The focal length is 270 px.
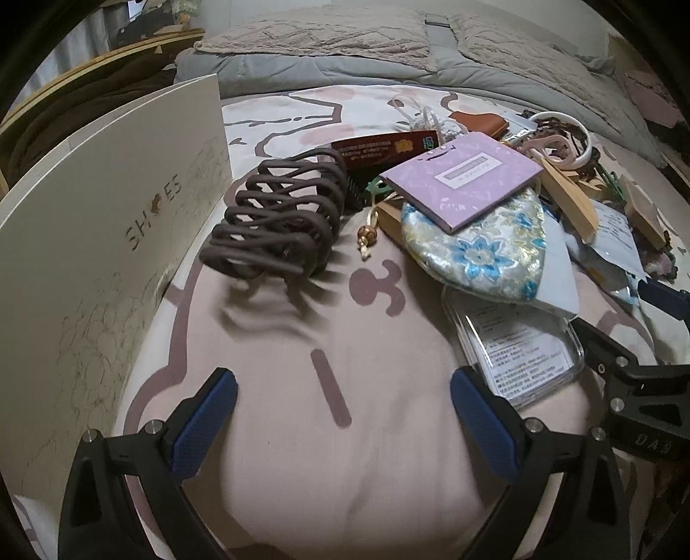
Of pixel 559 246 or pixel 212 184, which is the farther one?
pixel 212 184

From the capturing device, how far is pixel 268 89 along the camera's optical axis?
0.527 meters

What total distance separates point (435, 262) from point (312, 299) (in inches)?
2.52

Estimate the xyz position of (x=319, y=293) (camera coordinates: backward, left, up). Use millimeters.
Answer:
(-138, 12, 1)

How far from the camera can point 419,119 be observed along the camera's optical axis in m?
0.210

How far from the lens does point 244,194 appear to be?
13.0 cm

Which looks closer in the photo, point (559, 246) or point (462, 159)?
point (559, 246)

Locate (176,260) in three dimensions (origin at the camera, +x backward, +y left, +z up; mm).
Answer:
(-159, 117, 25)

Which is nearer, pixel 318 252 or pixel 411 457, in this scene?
pixel 411 457

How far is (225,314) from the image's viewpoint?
131mm

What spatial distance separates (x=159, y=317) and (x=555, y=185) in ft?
0.970

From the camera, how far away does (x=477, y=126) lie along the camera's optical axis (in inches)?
7.81

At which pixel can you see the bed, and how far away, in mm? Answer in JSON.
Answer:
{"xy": [302, 431], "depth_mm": 96}

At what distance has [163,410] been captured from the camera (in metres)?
0.097

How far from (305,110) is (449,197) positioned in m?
0.310

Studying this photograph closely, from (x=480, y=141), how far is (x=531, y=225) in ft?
0.271

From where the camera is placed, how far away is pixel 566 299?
10.1 cm

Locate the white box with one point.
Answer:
(108,241)

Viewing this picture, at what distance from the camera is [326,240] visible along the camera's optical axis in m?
0.115
